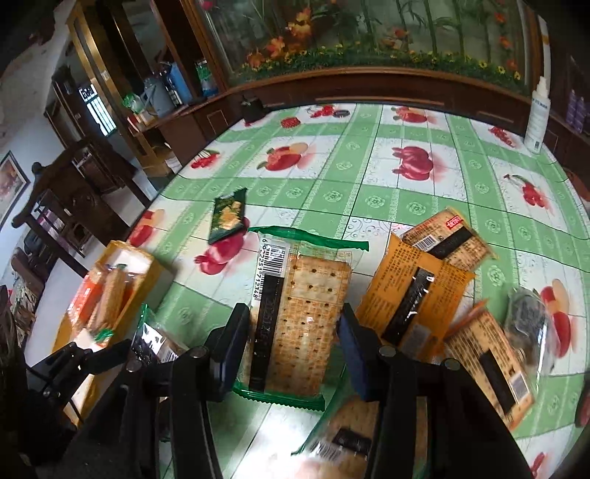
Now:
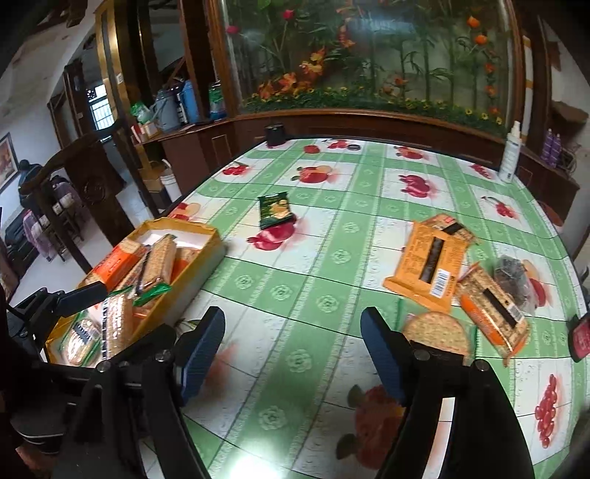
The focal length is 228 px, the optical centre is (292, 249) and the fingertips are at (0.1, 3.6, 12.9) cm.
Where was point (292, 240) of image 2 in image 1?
[237, 260]
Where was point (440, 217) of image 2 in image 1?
[440, 218]
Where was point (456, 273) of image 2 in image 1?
[442, 330]
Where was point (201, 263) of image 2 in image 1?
[142, 298]
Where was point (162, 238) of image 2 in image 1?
[114, 269]
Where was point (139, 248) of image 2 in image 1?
[102, 277]
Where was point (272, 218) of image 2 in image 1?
[220, 230]
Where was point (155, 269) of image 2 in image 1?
[102, 311]
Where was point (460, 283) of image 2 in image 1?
[447, 342]
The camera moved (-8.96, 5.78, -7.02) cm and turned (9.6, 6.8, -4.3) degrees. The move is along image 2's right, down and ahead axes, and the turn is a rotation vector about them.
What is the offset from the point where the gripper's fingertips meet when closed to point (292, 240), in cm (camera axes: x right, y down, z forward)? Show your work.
In image 1: (237, 260)
Lens distortion: small
Without the rotation = (237, 260) rotated by (-9.6, -6.8, 4.3) degrees = (204, 295)
Disparity in x = 204 − 292 = -88 px
Pixels from centre = 204 − 292 = -88 px
Depth = (focal length × move right − pixels from centre × move ahead) ÷ disparity = (228 × (-8.96) − (-88) × (-7.02)) ÷ (-88) = (-2042.88 − 617.76) ÷ (-88) = -2660.64 ÷ (-88) = 30.2 cm
Right of the camera = (x − centre x) × depth ÷ focal length = (292 − 292) × 30.2 ÷ 228 = 0.0 cm
Down from the camera = (y − centre y) × depth ÷ focal length = (240 − 249) × 30.2 ÷ 228 = -1.2 cm
Offset = (right, down, depth) − fingertips = (0.0, -1.2, 30.2) − (0.1, 3.6, 12.9) = (-0.1, -4.8, 17.3) cm
Between the fingers? no
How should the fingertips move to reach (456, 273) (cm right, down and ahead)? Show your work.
In image 1: (442, 330)
Lens distortion: too large to triangulate
Estimated depth ≈ 19.1 cm
Right of the camera ≈ 17.0 cm
Down from the camera ≈ 2.5 cm
Offset = (right, down, depth) − fingertips = (17.0, 2.5, 19.1) − (0.1, 3.6, 12.9) = (16.9, -1.1, 6.2) cm
Between the fingers? no
